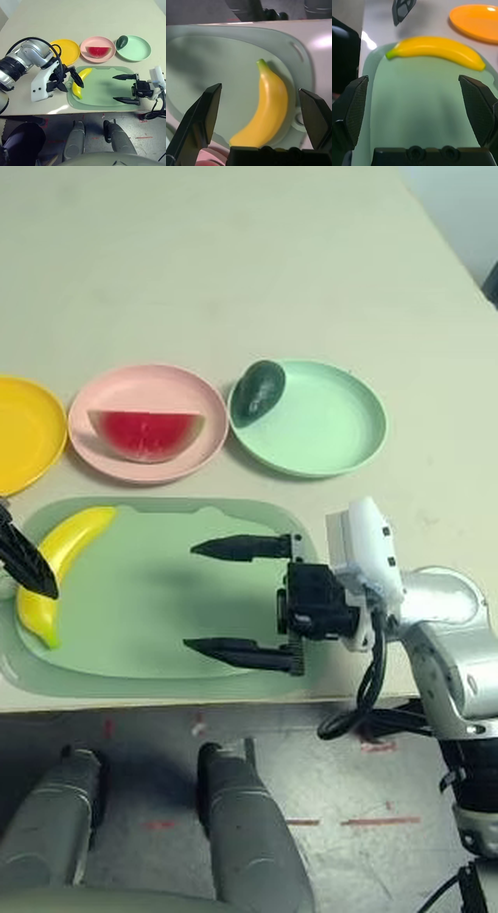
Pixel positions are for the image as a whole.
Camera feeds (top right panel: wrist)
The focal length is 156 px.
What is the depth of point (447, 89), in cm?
22.5
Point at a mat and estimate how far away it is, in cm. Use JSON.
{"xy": [423, 107], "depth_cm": 20.2}
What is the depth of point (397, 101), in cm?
20.8
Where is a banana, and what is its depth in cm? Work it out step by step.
Pixel: (436, 50)
Opposite edges: (395, 45), (480, 56)
Apparent span = sqrt((480 - 395)^2 + (56 - 45)^2) = 86 px
Actual span: about 14.4 cm
Distance from the camera = focal length * actual span / apparent span = 156 * 14.4 / 86 = 26.1 cm
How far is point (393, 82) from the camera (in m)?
0.234
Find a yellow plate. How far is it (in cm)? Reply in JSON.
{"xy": [487, 22], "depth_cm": 38.2}
